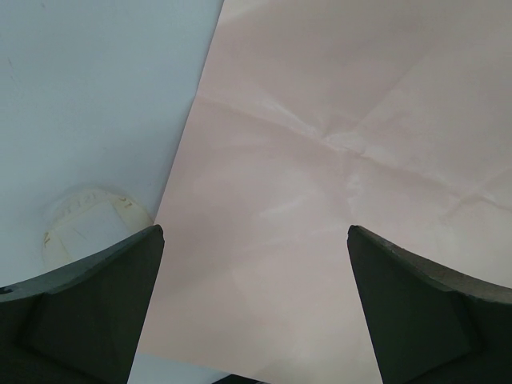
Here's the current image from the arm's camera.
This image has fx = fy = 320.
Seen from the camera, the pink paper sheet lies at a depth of 32.1 cm.
